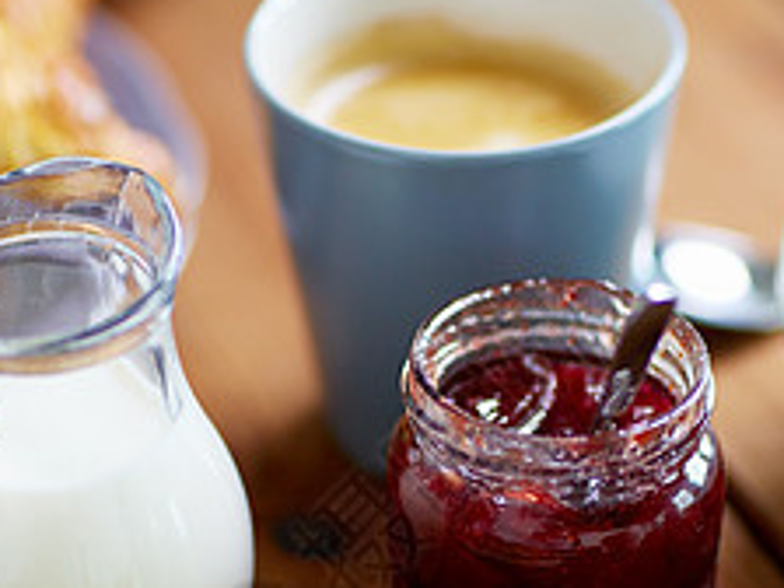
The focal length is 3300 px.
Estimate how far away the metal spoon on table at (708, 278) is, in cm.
78.1
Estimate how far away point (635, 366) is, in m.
0.652
